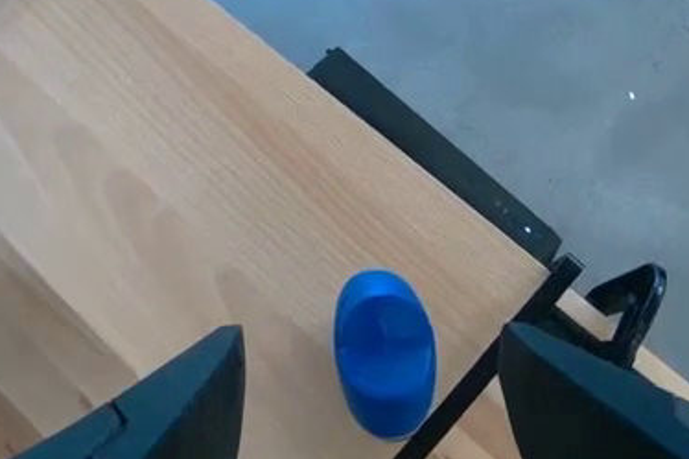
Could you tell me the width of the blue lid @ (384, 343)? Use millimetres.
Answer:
around 39 mm
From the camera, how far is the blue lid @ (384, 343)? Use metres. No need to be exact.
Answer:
around 0.24 m
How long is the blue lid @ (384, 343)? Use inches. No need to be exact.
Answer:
around 3 in
